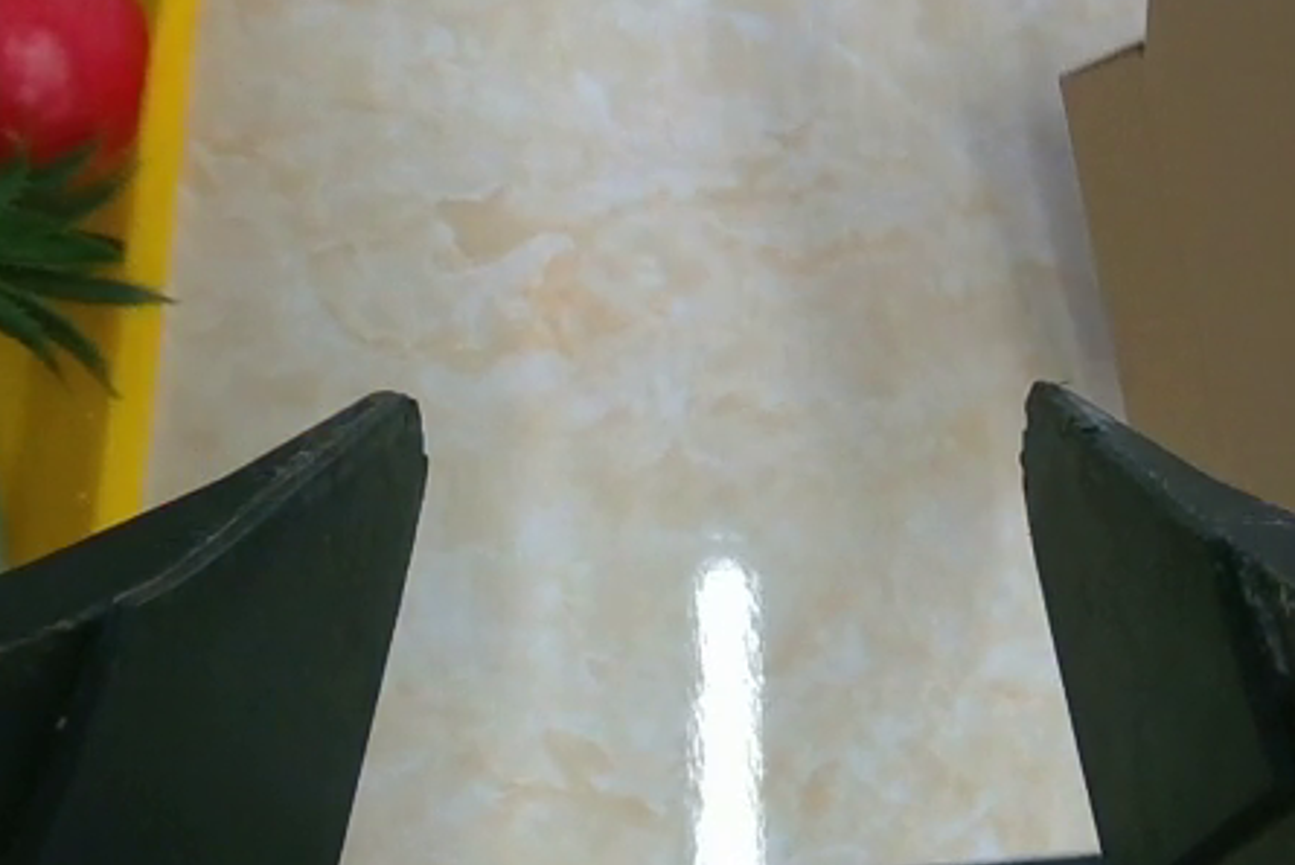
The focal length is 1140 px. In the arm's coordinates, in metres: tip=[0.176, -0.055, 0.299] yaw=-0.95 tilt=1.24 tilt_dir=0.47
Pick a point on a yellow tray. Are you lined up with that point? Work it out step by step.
Yellow tray: at (65, 449)
Spot straight below the gripper: (409, 573)
Offset right in the image ≈ -0.111 m
Offset up in the image ≈ 0.032 m
Image right, in the arm's axes = (cos(yaw), sin(yaw)) = (cos(-0.95), sin(-0.95)) = (0.582, -0.813)
Image up, in the arm's axes = (-sin(yaw), cos(yaw)) = (0.813, 0.582)
Move = offset right * image right + offset up * image up = -0.111 * (0.582, -0.813) + 0.032 * (0.813, 0.582) = (-0.039, 0.109) m
New position = tip + move = (0.176, -0.055) + (-0.039, 0.109) = (0.137, 0.054) m
Distance to move = sqrt((-0.039)^2 + 0.109^2) = 0.116 m
Lined up (within 0.02 m)? 0.116 >= 0.02, so no
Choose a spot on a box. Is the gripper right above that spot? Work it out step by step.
Box: at (1293, 158)
Spot straight below the gripper: (409, 573)
Offset right in the image ≈ 0.242 m
Offset up in the image ≈ 0.122 m
Image right, in the arm's axes = (cos(yaw), sin(yaw)) = (cos(-0.95), sin(-0.95)) = (0.582, -0.813)
Image up, in the arm's axes = (-sin(yaw), cos(yaw)) = (0.813, 0.582)
Move = offset right * image right + offset up * image up = 0.242 * (0.582, -0.813) + 0.122 * (0.813, 0.582) = (0.240, -0.126) m
New position = tip + move = (0.176, -0.055) + (0.240, -0.126) = (0.416, -0.181) m
Distance to move = sqrt(0.240^2 + (-0.126)^2) = 0.271 m
Lined up (within 0.02 m)? 0.271 >= 0.02, so no
